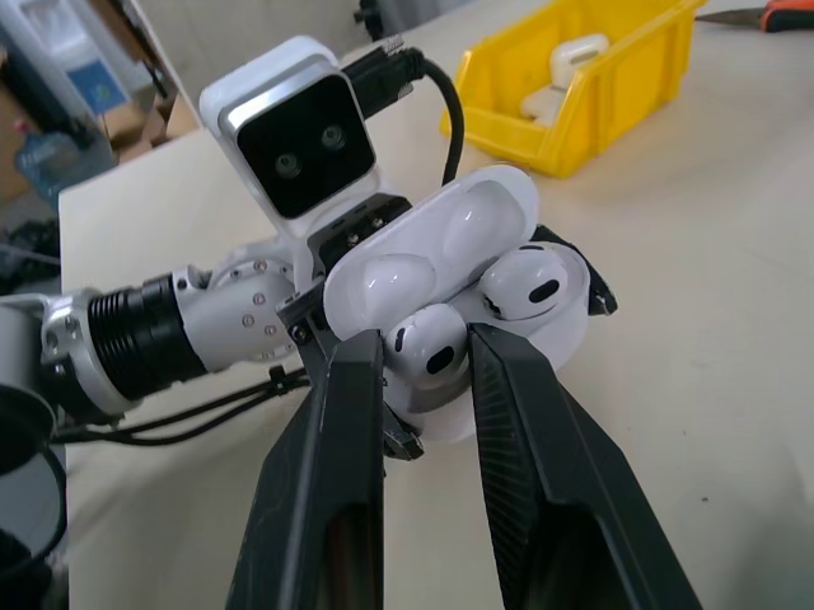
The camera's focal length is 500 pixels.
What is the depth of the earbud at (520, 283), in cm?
12.1
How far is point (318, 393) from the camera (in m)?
0.072
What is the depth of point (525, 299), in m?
0.111
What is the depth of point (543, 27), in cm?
44.8
